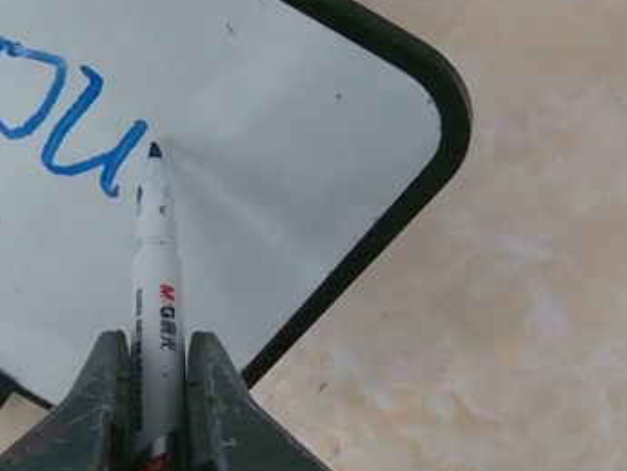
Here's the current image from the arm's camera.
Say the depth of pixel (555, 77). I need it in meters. 0.351
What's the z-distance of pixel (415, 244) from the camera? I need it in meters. 0.346
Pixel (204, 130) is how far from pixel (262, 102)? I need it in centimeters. 1.7
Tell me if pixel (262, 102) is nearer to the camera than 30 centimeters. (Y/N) Y
